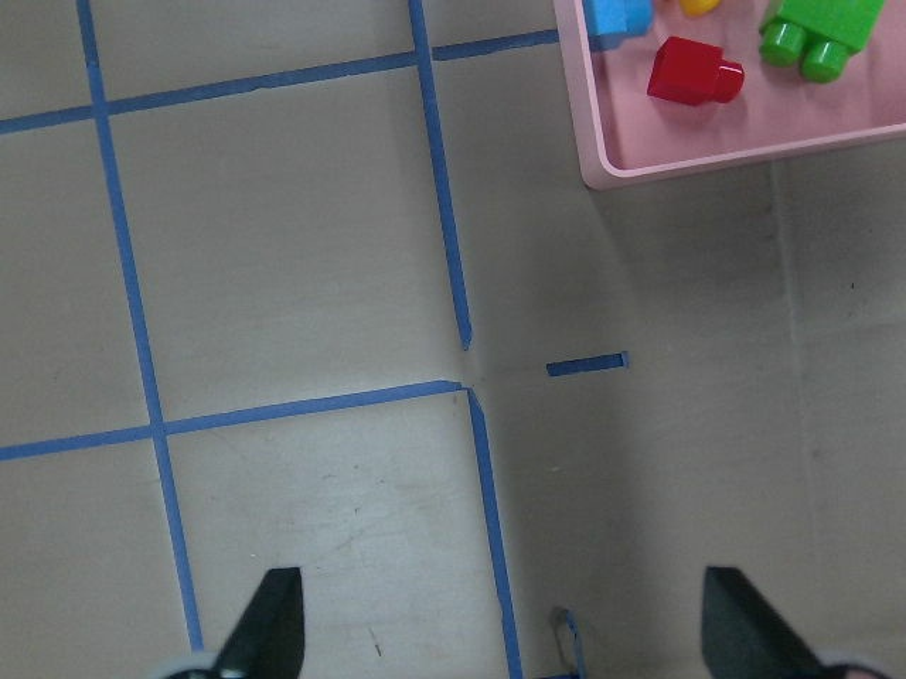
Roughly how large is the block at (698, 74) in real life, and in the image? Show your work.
Actual size ~ 6.0 cm
Opposite edges: (655, 64), (741, 84)
Size in pixels = sqrt((741 - 655)**2 + (84 - 64)**2) = 88 px
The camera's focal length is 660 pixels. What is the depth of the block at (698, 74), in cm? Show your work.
Depth = focal length * actual size / size in pixels = 660 * 6.0 / 88 = 45.0 cm
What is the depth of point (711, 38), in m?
0.466
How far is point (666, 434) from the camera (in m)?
0.487
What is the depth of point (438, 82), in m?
0.473
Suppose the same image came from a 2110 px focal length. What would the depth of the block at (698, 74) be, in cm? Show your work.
Depth = focal length * actual size / size in pixels = 2110 * 6.0 / 88 = 143.9 cm
